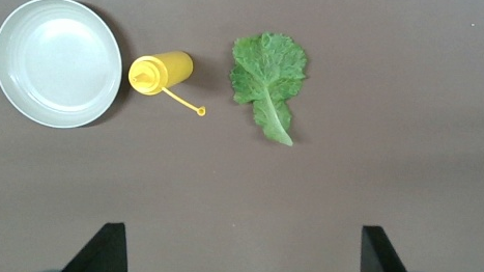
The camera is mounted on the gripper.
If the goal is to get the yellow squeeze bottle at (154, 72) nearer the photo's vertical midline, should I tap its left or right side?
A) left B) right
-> A
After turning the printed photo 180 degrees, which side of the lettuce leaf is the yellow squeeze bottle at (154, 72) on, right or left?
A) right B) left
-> A
